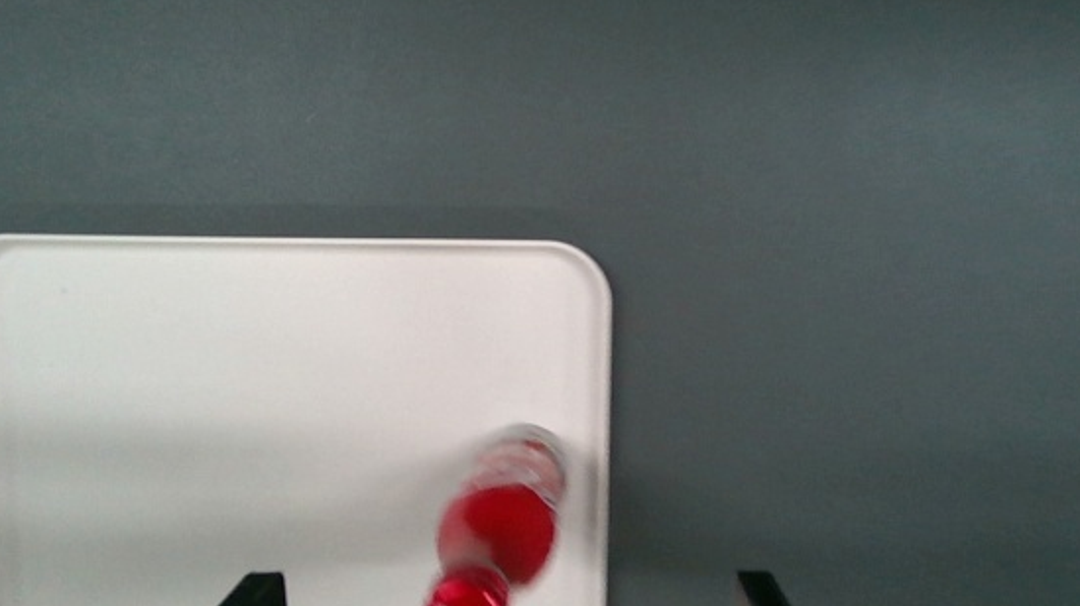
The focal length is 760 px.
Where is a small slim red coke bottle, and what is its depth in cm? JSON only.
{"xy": [498, 526], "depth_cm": 32.0}
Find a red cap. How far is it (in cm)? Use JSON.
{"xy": [469, 599], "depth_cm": 28.2}
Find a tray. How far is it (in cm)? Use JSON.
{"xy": [193, 414], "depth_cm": 44.0}
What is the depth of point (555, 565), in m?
0.434
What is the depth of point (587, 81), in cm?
41.2
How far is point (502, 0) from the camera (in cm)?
41.1
